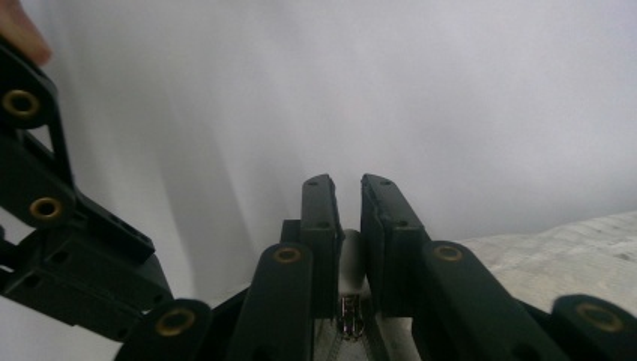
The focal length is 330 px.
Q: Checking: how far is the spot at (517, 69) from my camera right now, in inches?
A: The spot at (517, 69) sits about 6.0 in away.
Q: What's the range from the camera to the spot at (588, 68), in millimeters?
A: Its depth is about 150 mm.
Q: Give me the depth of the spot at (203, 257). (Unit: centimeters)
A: Close to 14.1 cm.
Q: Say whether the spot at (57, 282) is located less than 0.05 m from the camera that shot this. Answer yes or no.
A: no
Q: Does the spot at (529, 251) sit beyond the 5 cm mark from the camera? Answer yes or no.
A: yes
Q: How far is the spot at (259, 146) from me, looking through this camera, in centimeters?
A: I'd say 14.9 cm.
